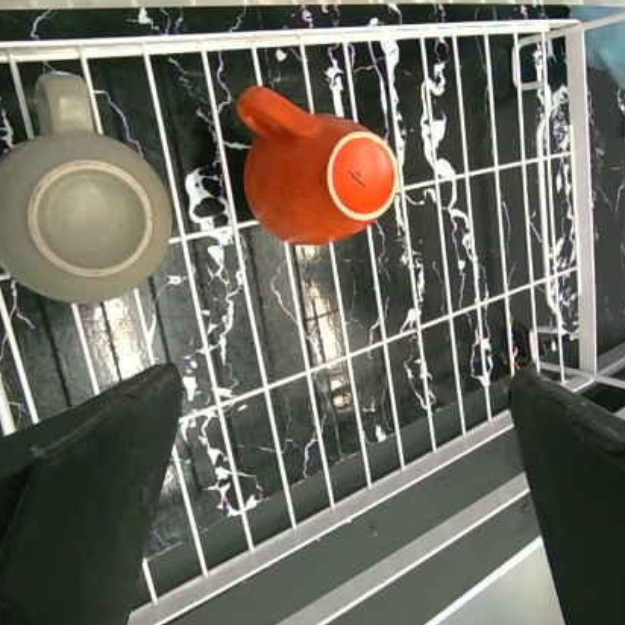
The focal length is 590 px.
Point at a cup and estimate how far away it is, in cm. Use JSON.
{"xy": [72, 211], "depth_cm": 19.5}
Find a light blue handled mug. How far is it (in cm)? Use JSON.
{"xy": [612, 44], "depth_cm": 42.2}
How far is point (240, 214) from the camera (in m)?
0.332
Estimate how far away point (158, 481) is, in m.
0.131
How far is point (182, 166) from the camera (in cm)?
31.1
